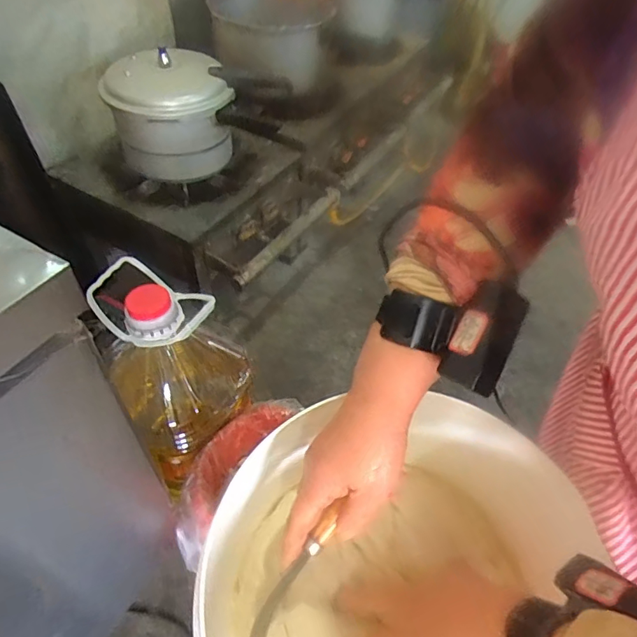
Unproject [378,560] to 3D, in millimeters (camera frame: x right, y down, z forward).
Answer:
(55, 222, 441)

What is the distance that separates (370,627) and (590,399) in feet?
0.87

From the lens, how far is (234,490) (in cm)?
39.2

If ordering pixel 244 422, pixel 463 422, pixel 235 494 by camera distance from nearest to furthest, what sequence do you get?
pixel 235 494
pixel 463 422
pixel 244 422

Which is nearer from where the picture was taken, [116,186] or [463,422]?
[463,422]

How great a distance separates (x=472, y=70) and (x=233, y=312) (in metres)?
1.59

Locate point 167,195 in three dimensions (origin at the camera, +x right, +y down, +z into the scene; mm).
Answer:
(-366, -300, 1181)

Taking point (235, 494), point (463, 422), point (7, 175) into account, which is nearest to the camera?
point (235, 494)

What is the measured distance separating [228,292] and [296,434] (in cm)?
101.0

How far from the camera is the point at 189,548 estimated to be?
73.8cm

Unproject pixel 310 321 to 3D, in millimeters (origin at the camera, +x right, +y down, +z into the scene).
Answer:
(-23, 9, 1429)

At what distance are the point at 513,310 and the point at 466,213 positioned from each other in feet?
0.23

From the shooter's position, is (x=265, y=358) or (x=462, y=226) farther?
(x=265, y=358)

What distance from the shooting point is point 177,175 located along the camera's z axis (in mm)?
1131

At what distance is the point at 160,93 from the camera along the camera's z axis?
3.566 feet

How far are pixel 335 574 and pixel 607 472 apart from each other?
9.71 inches

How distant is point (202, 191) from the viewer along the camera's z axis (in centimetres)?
121.0

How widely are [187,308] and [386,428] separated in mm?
551

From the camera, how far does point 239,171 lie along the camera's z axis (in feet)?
4.09

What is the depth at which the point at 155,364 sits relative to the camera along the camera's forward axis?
1.01m

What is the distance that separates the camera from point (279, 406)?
0.93 m

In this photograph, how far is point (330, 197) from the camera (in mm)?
1351

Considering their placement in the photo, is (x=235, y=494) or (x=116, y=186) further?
(x=116, y=186)
